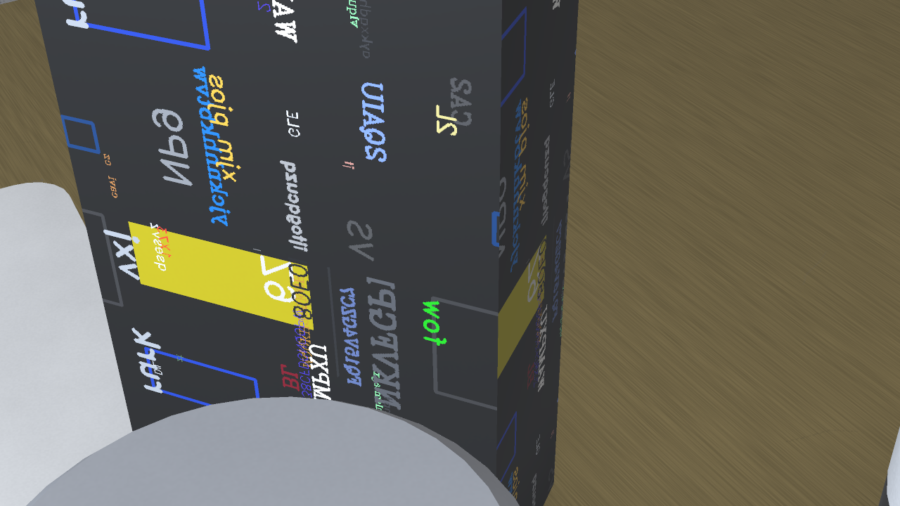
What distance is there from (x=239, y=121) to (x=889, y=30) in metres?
0.36

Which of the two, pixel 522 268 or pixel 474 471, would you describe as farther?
pixel 522 268

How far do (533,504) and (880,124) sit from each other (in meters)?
0.23

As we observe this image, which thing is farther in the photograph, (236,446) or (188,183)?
(188,183)

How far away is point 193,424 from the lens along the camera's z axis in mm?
176

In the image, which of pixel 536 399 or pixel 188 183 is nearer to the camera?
pixel 188 183

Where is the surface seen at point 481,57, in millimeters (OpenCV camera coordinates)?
(5, -31, 202)

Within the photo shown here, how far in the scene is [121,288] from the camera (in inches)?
10.66

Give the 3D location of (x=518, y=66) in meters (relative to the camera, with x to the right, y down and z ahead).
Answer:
(0.011, -0.031, 0.210)

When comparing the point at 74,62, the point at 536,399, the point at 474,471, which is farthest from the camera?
the point at 536,399

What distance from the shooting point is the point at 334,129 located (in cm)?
22.3

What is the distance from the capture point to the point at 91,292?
38.0 cm

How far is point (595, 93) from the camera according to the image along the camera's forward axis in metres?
0.47

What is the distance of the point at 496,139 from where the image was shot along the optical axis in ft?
0.69

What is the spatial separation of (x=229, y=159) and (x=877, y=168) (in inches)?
10.59

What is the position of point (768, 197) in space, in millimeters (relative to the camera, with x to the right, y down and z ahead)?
(105, -18, 416)

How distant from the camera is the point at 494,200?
0.714 ft

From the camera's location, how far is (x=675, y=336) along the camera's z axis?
36.0 centimetres

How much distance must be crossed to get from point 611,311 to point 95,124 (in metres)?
0.17

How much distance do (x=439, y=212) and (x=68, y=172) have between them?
0.25 meters

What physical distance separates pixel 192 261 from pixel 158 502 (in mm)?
98

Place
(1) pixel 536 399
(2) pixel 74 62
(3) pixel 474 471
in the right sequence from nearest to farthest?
1. (3) pixel 474 471
2. (2) pixel 74 62
3. (1) pixel 536 399

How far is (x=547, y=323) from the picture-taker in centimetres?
27.0
